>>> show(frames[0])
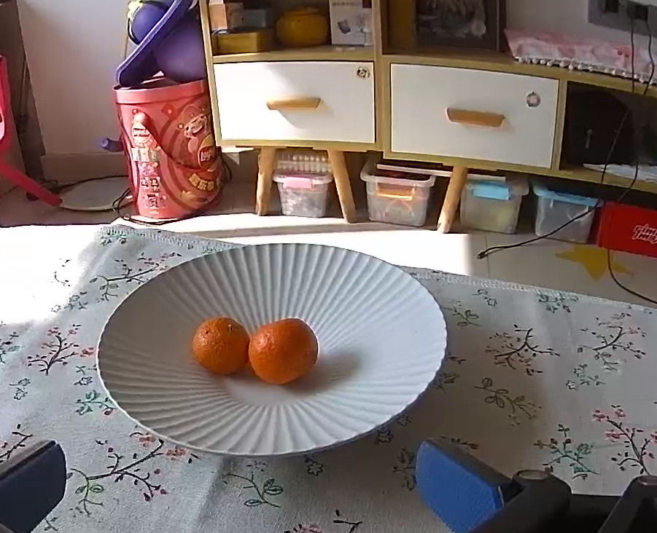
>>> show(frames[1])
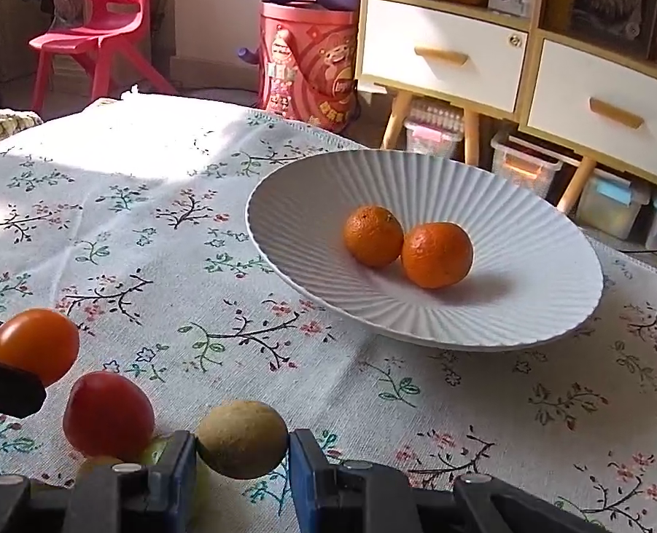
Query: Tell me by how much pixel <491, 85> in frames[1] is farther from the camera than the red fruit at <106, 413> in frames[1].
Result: About 35.3 inches.
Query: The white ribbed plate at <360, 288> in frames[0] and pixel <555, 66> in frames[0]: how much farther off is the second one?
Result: About 26.2 inches.
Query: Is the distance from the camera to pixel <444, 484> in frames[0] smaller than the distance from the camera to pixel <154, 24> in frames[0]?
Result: Yep.
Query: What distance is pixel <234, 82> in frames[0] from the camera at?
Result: About 45.5 inches.
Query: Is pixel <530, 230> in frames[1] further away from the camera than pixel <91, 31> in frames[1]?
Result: Nope.
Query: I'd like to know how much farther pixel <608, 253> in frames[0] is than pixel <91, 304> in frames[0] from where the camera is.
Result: About 30.1 inches.
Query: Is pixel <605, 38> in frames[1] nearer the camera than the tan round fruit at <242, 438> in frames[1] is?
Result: Nope.
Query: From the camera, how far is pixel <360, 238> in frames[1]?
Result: About 12.3 inches.
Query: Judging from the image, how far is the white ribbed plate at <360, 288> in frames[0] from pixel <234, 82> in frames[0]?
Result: About 36.1 inches.
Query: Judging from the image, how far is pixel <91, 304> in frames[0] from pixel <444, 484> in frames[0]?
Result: About 14.5 inches.
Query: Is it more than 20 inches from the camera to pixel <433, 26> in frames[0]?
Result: Yep.
